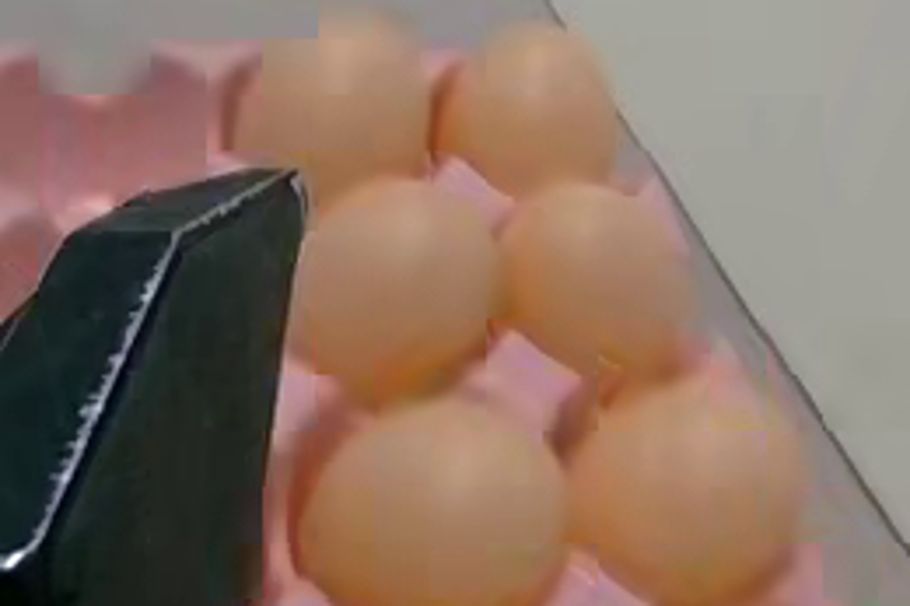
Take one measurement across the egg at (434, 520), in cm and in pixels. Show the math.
Real span: about 4.0 cm
Edge pixels: (336, 452), (543, 595)
Span in the image = sqrt((543 - 336)^2 + (595 - 452)^2) = 252 px
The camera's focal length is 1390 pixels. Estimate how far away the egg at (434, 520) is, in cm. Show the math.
Distance = focal length * real span / span in the image = 1390 * 4.0 / 252 = 22.1 cm
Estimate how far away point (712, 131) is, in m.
0.38
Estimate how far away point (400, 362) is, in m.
0.24
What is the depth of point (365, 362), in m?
0.24
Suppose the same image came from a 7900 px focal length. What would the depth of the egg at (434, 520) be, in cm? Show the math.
Distance = focal length * real span / span in the image = 7900 * 4.0 / 252 = 125.4 cm
